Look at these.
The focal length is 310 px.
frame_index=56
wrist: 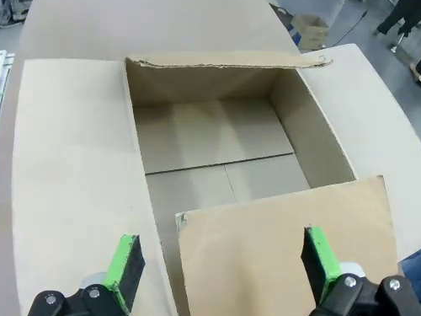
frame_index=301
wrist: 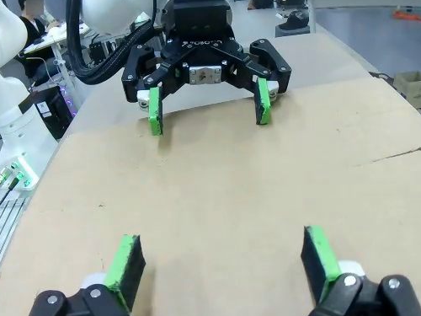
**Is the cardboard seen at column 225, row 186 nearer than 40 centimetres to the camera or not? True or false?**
True

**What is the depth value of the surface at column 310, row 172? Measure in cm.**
18.9 centimetres

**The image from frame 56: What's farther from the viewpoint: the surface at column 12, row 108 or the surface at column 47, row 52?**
The surface at column 47, row 52

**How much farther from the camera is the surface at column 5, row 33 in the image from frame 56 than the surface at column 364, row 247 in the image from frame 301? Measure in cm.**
158.2 centimetres

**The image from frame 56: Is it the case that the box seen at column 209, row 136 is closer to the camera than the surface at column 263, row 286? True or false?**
False

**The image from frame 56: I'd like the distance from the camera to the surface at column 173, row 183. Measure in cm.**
40.4 centimetres

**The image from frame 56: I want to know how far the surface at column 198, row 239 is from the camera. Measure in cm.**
24.0 centimetres

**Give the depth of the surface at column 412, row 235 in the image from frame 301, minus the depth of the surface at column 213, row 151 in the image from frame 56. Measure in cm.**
-30.7 centimetres

